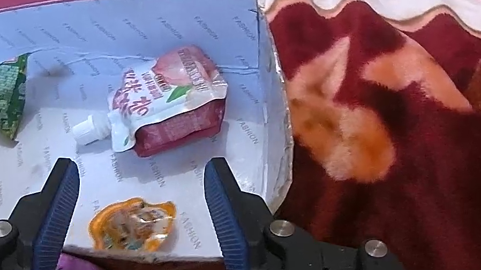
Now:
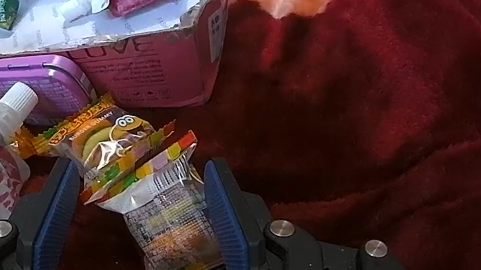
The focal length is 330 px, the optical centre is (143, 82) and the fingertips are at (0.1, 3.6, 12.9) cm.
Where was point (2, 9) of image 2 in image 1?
[4, 114]
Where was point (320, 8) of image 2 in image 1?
[382, 172]
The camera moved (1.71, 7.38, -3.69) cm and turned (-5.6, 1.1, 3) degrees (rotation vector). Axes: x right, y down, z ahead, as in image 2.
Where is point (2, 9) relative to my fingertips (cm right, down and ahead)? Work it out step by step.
In image 1: (4, 114)
Lens distortion: too large to triangulate
Estimated depth ≈ 27.3 cm
Right of the camera ≈ -12.7 cm
Down from the camera ≈ -6.6 cm
Offset = (right, down, depth) - fingertips = (-12.7, -6.6, 27.3) - (0.1, 3.6, 12.9) = (-12.8, -10.2, 14.4) cm
Between the fingers? no
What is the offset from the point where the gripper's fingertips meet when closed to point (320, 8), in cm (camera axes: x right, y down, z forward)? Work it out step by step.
In image 1: (382, 172)
Lens distortion: too large to triangulate
Estimated depth ≈ 18.1 cm
Right of the camera ≈ 11.0 cm
Down from the camera ≈ -4.6 cm
Offset = (right, down, depth) - fingertips = (11.0, -4.6, 18.1) - (0.1, 3.6, 12.9) = (10.9, -8.2, 5.2) cm
Between the fingers? no
